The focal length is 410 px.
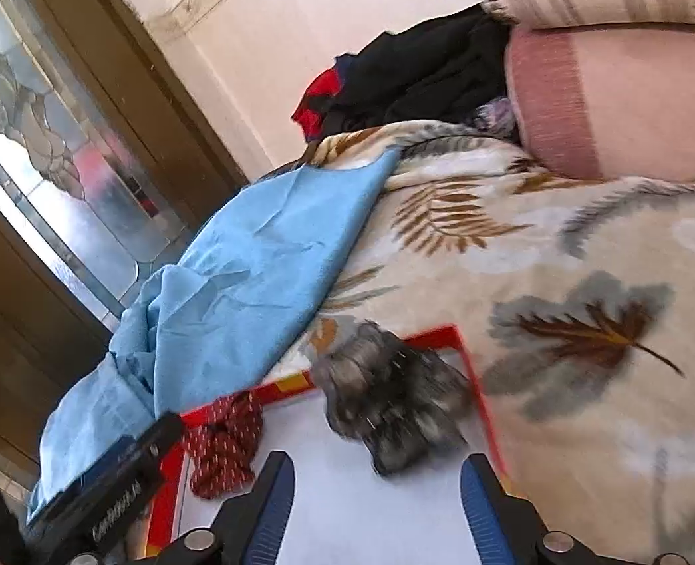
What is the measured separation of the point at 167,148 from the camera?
3.288 feet

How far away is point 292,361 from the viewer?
374 mm

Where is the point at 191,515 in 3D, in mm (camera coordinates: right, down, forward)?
(-131, 181, 275)

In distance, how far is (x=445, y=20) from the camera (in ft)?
1.954

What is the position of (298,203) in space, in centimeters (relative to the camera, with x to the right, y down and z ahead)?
(-7.2, -11.7, 59.4)

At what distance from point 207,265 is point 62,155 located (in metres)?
0.581

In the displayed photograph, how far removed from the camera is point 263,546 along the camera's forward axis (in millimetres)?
77

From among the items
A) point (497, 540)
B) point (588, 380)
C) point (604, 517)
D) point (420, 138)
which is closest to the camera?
point (497, 540)

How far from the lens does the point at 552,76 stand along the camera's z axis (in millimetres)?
408

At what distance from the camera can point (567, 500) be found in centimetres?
17.8

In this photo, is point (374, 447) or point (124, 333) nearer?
point (374, 447)

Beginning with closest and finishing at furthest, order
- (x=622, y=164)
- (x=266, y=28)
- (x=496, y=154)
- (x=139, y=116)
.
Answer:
1. (x=622, y=164)
2. (x=496, y=154)
3. (x=266, y=28)
4. (x=139, y=116)

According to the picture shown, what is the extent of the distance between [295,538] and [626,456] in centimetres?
21.4

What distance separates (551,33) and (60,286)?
104.0 centimetres

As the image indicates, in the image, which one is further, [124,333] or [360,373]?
[124,333]

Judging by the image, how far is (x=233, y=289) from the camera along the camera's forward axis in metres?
0.514

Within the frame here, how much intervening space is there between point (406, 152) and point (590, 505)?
493 millimetres

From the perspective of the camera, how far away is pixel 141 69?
2.979ft

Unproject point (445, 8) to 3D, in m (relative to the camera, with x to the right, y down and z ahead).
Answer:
(0.168, -0.528, 0.633)

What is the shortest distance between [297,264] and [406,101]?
1.030 feet

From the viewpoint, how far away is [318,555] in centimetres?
21.1

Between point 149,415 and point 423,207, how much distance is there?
0.371 metres
